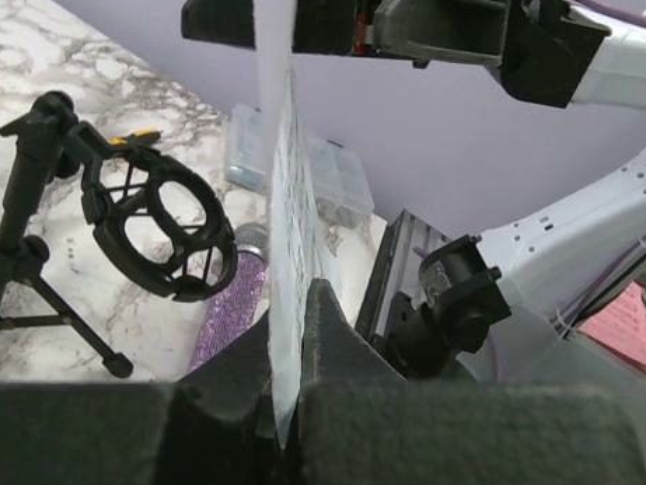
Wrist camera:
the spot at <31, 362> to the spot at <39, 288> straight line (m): 0.067
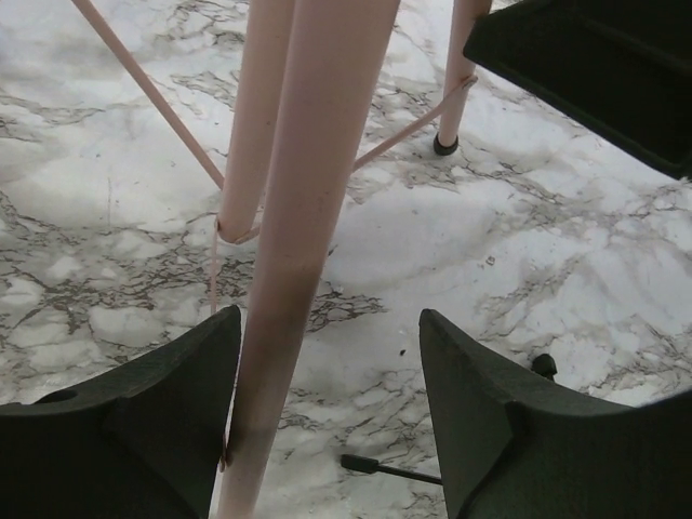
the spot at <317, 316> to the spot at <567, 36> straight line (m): 0.208
